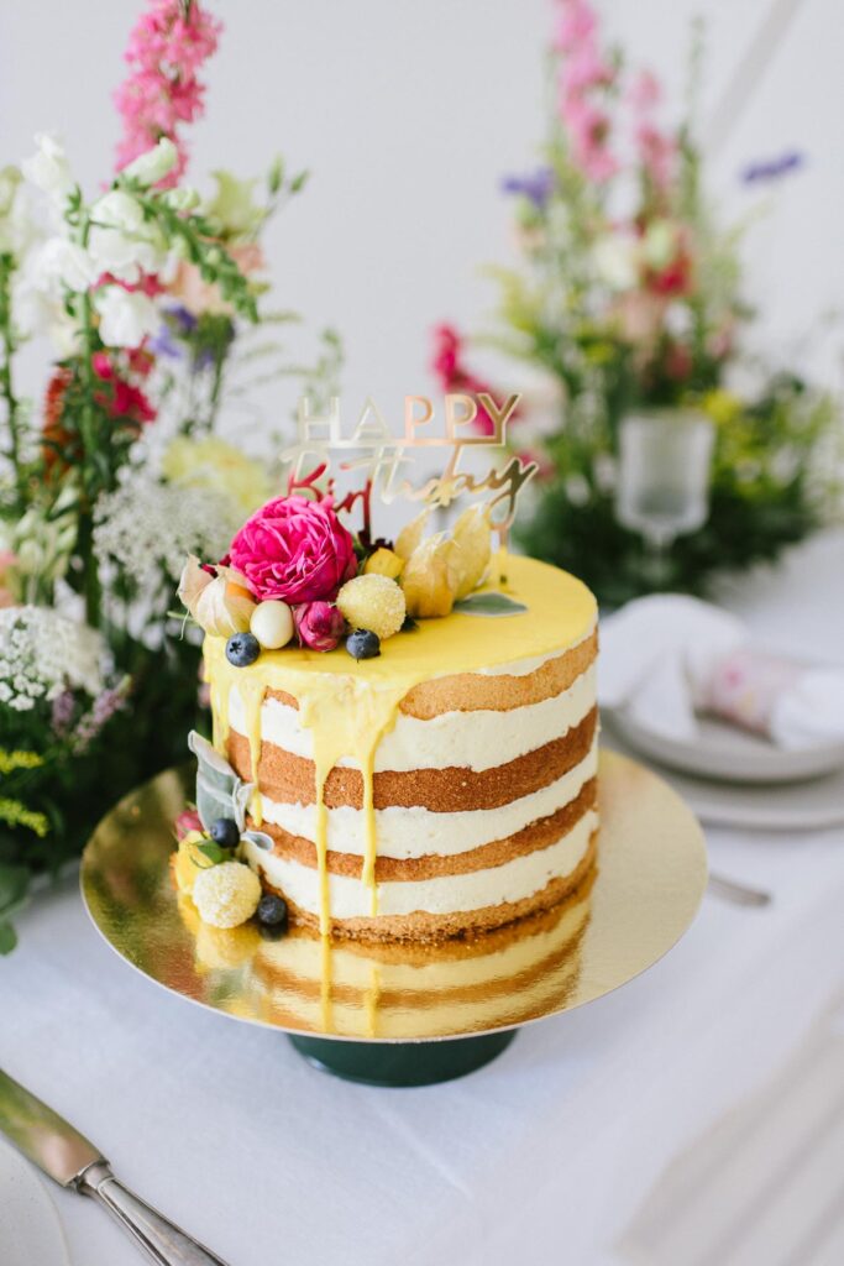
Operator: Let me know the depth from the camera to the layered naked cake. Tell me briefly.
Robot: It's about 0.715 m away.
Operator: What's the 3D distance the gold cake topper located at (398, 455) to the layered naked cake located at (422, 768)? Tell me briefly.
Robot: I'd say 0.159 m.
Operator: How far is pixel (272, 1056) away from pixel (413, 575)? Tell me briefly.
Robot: approx 0.241 m
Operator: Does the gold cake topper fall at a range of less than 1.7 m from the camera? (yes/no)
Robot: Yes
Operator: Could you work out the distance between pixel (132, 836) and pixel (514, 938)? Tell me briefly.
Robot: Looks like 0.210 m.
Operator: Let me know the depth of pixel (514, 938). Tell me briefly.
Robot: It's about 0.753 m away.
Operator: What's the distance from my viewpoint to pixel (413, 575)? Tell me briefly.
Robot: Approximately 0.752 m.
